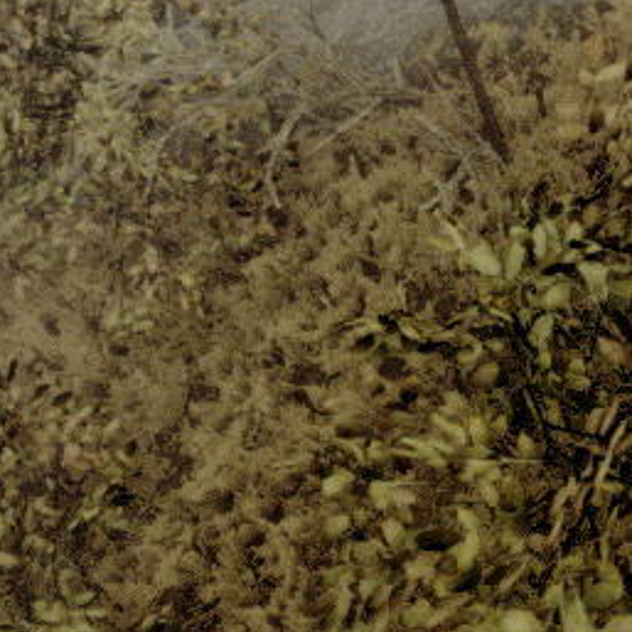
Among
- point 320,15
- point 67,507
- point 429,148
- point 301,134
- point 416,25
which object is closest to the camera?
point 67,507

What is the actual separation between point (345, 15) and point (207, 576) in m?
5.72

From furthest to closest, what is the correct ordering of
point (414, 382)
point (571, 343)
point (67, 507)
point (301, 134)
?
point (301, 134)
point (67, 507)
point (571, 343)
point (414, 382)

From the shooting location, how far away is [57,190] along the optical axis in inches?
244

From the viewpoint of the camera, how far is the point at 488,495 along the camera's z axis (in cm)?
277

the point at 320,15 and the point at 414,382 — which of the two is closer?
the point at 414,382

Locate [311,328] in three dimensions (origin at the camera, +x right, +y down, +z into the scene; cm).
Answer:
(1, 6, 714)

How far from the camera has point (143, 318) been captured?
8.00 meters

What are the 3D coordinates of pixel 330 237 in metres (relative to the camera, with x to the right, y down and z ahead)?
(0.18, -0.79, 7.56)

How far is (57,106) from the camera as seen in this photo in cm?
609

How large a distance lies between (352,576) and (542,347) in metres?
1.31

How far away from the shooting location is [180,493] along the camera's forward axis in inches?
264

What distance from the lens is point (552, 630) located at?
2561 mm

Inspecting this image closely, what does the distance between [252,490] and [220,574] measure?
58cm

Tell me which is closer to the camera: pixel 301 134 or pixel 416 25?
pixel 301 134

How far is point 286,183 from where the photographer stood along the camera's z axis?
823 centimetres

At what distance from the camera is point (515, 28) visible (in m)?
7.40

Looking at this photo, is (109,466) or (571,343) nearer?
(571,343)

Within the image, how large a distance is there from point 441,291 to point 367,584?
3.75 metres

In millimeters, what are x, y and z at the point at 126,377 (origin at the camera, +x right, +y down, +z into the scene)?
(-1669, 480, 7980)

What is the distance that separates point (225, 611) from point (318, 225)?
3.34 metres

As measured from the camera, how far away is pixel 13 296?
865 cm

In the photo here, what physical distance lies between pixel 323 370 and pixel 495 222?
78.5 inches
